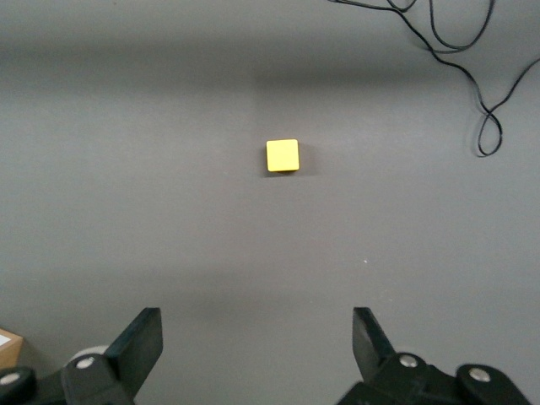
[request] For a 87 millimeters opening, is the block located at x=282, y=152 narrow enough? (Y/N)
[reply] Y
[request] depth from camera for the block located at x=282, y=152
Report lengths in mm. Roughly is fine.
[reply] 536
